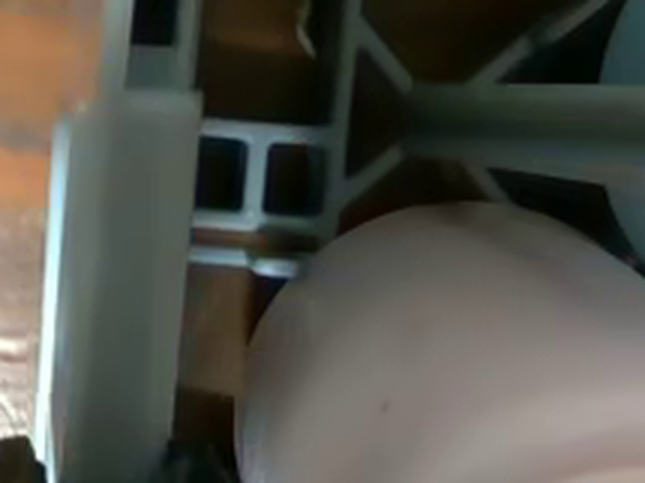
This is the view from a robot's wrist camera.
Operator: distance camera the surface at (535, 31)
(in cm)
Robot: I'd estimate 19.0 cm.
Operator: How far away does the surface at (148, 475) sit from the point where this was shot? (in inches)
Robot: The surface at (148, 475) sits about 3.3 in away.
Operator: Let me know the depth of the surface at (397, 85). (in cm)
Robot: The surface at (397, 85) sits about 18.3 cm away.
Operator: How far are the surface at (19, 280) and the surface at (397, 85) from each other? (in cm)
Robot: They're about 7.9 cm apart.
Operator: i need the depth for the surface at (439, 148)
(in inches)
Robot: Somewhere near 7.1 in.
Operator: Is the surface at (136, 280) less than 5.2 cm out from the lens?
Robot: No.
